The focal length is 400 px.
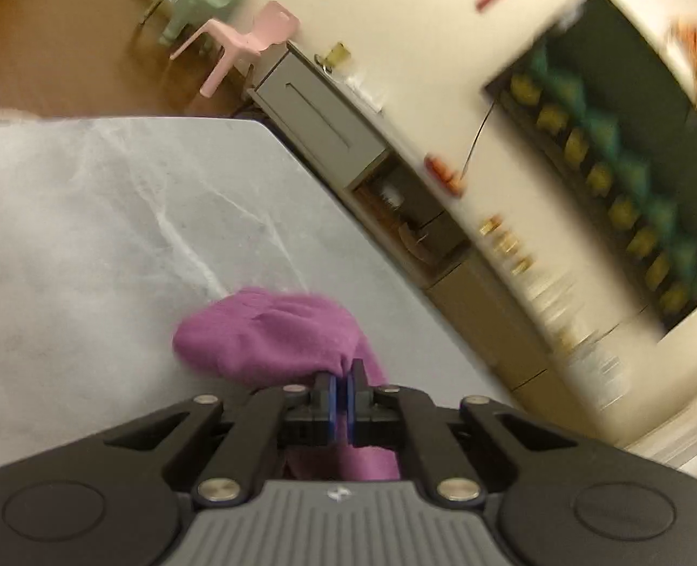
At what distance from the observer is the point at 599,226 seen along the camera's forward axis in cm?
150.6

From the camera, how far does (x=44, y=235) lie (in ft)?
0.738

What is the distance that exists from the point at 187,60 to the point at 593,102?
199.8 centimetres

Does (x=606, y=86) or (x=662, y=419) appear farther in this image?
(x=662, y=419)

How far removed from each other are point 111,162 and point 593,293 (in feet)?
6.428

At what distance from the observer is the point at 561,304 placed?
1.612 m

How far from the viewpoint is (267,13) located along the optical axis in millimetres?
1733

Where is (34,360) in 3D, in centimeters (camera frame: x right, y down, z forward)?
(-18.1, 4.5, 17.7)

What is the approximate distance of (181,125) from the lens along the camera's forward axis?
445 mm

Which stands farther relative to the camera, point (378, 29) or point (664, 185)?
point (378, 29)

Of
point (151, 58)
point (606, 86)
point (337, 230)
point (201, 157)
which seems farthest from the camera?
point (151, 58)

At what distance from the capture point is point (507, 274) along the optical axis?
5.030 feet

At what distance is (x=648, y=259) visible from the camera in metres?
1.446

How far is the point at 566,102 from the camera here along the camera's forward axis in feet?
4.595

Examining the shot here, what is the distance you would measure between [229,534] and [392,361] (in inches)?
16.53

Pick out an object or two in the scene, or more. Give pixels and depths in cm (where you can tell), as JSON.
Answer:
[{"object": "purple garment", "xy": [272, 335]}, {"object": "grey sideboard", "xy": [322, 122], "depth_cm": 154.6}, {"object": "grey marble table", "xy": [68, 236], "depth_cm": 24.2}]

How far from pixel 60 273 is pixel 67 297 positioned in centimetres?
2.0

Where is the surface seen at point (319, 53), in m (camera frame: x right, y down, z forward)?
(-0.144, -1.167, 1.810)
